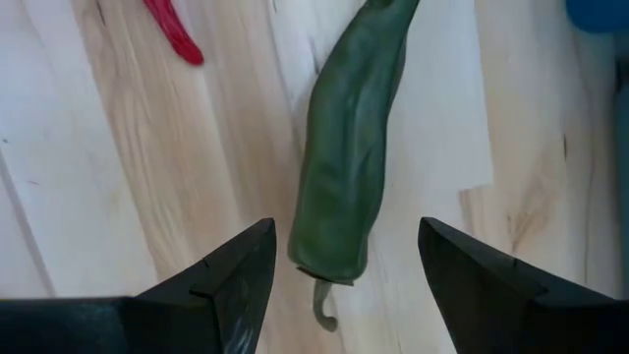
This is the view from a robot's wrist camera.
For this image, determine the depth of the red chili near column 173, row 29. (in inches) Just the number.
5.1
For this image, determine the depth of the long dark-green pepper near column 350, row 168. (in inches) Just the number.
4.9
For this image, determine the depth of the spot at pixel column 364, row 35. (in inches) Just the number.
4.9
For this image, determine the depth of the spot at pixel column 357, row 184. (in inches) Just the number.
4.9
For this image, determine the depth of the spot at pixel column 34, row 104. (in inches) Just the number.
5.2
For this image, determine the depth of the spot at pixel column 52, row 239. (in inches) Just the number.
5.5
